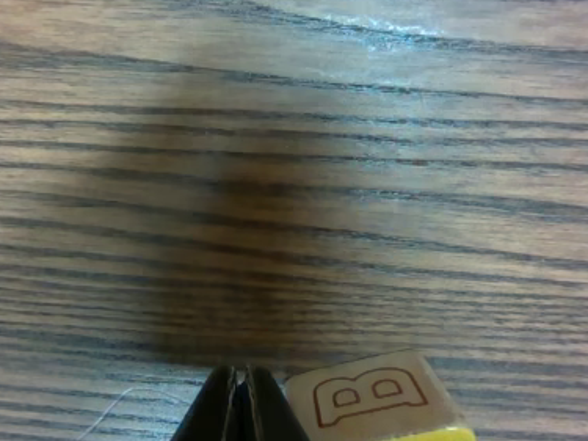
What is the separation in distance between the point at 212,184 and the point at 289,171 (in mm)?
16

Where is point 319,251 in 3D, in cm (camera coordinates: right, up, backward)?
(0.5, -0.7, -10.9)

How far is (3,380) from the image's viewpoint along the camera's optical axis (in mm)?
109

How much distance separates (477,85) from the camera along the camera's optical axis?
10.6 centimetres

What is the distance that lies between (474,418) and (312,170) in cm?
6.4

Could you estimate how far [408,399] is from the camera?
9.5 cm

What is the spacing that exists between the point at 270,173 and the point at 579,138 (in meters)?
0.06

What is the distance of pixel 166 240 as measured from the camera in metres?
0.11

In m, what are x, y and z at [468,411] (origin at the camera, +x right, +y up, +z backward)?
(0.037, -0.041, -0.115)

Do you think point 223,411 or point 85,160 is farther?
point 85,160

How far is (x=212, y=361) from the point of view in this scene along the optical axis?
0.364ft

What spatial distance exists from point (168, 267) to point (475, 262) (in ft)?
0.21

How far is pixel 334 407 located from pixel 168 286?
4.2cm

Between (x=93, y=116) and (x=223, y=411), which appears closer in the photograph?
(x=223, y=411)

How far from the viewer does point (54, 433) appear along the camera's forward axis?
112 millimetres

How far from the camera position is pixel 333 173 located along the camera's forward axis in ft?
0.35

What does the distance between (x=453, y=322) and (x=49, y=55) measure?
10.2 cm

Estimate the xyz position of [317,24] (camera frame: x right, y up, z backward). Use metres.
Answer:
(0.005, 0.039, -0.102)

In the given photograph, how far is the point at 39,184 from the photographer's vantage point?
0.10 meters

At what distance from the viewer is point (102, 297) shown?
4.24 inches

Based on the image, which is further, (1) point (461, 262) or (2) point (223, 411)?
(1) point (461, 262)
